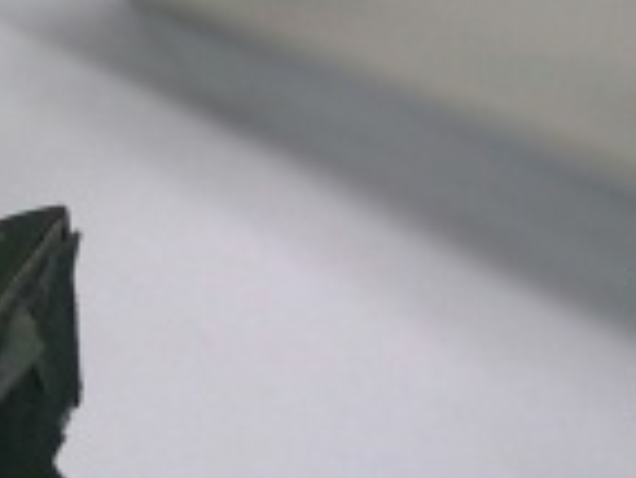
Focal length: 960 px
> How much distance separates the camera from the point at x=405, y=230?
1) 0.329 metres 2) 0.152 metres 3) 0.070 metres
1) 0.329 metres
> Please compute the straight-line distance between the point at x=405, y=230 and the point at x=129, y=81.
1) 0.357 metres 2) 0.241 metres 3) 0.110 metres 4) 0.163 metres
4) 0.163 metres
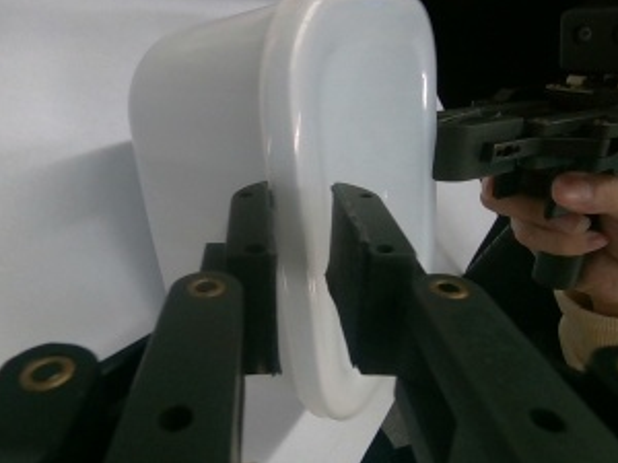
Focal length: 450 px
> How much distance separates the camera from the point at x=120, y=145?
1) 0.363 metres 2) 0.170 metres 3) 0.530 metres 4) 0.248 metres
2) 0.170 metres
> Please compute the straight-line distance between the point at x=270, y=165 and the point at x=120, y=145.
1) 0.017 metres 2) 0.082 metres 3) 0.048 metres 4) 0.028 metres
2) 0.082 metres
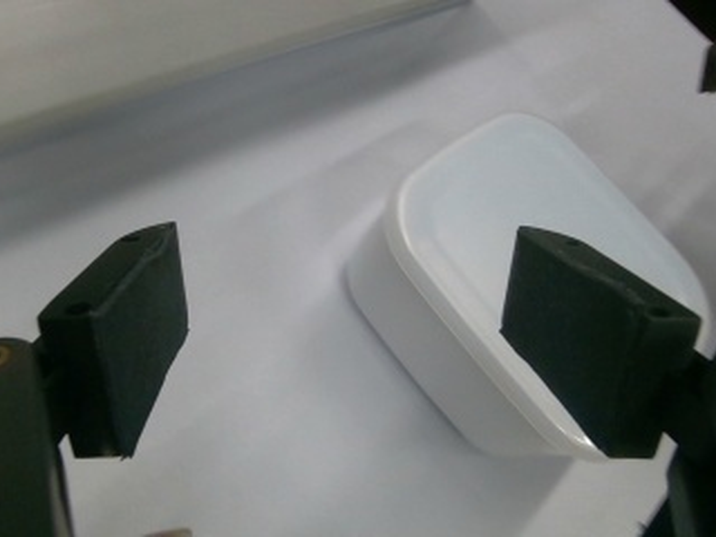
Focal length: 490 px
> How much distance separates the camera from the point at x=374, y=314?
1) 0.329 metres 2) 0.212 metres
2) 0.212 metres
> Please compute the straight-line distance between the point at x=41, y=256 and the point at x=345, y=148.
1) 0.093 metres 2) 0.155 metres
2) 0.155 metres
